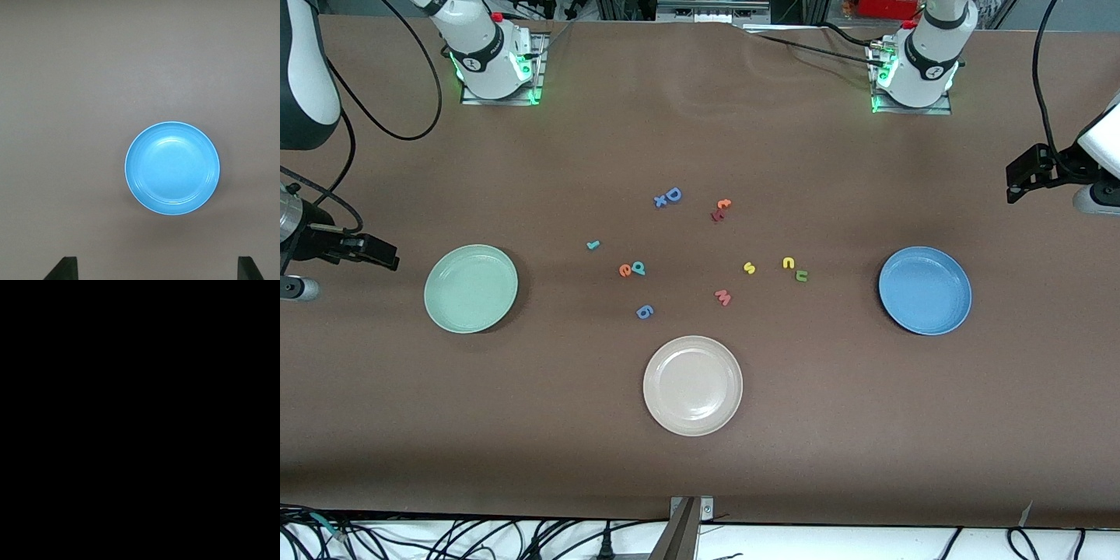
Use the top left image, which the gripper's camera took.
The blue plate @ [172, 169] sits 42.1 centimeters from the gripper's fingertips.
